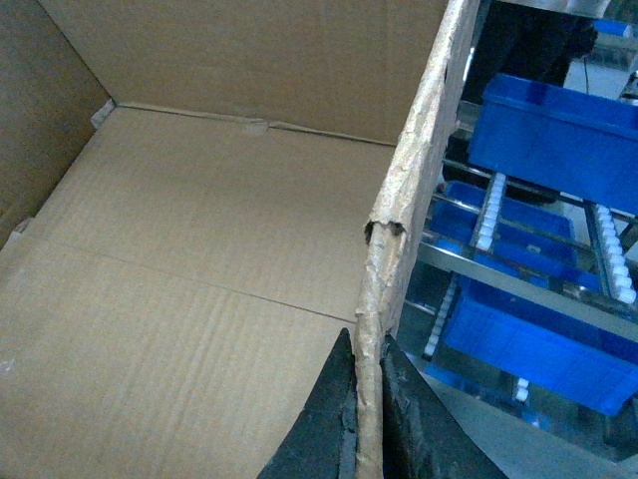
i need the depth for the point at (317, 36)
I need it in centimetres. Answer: Around 25cm.
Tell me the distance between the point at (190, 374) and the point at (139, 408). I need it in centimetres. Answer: Around 4cm.
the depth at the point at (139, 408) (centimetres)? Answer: Around 25cm.
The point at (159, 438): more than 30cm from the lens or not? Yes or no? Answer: No.
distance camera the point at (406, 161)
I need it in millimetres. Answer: Around 91mm.
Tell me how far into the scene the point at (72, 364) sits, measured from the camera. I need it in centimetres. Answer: Around 26cm.
